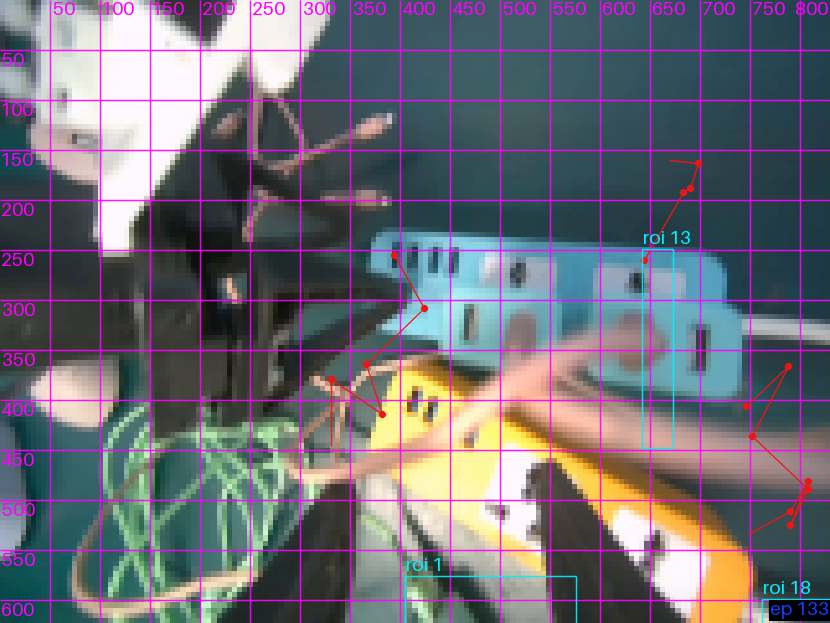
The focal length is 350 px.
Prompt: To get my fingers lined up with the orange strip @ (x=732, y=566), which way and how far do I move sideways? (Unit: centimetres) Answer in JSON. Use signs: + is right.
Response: {"right_cm": 11.0}

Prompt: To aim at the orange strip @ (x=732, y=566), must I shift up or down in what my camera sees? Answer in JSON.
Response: {"result": "down"}

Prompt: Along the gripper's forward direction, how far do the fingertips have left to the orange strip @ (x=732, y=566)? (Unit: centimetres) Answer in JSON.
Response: {"result_cm": 1.3}

